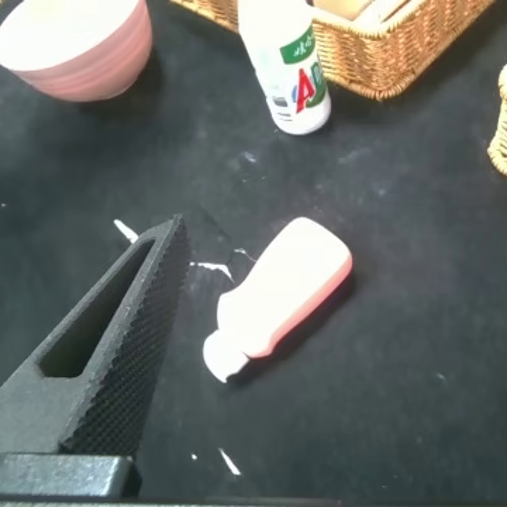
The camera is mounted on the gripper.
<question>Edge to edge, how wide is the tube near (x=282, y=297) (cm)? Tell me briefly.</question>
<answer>The real-world width of the tube near (x=282, y=297) is close to 4.5 centimetres.</answer>
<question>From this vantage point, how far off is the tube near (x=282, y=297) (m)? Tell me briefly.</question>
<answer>The distance between the lens and the tube near (x=282, y=297) is 0.292 metres.</answer>
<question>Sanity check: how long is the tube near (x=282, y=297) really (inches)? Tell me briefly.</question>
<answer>In the real world, the longest dimension of the tube near (x=282, y=297) is about 4.6 inches.</answer>
